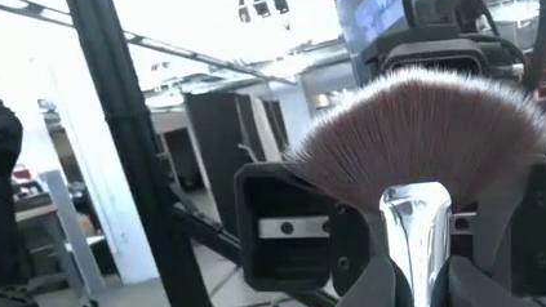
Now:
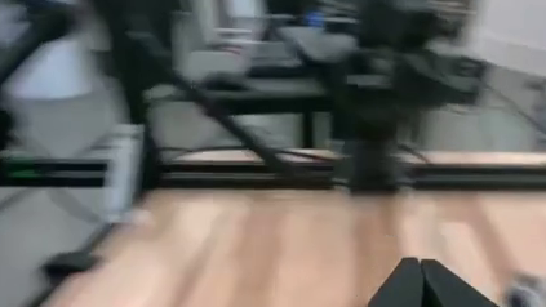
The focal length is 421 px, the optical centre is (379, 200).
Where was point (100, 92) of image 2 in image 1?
hidden
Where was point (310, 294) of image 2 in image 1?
out of view
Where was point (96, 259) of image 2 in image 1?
out of view
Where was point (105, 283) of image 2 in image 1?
out of view
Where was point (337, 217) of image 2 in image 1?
out of view
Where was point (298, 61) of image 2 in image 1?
hidden
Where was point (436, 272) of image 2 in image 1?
on the gripper
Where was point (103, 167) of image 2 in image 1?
out of view
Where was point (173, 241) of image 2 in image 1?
out of view
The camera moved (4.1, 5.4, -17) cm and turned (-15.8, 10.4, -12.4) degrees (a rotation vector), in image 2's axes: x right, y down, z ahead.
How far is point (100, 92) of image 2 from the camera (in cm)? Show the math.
In image 1: hidden, so can't triangulate
Estimated depth ≈ 393.0 cm
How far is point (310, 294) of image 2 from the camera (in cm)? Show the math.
In image 1: out of view, so can't triangulate
Estimated depth ≈ 46.7 cm
